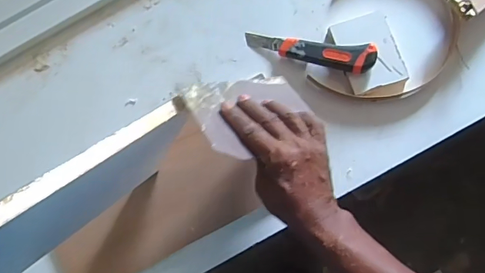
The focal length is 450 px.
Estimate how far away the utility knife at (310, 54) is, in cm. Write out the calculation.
Edges: (246, 44), (377, 56)
Physical size parallel to the image plane ≈ 18.8 cm
Size in the image = √((377 − 246)² + (56 − 44)²) = 132 px
Depth = focal length × physical size ÷ size in the image = 450 × 18.8 ÷ 132 = 64.1 cm
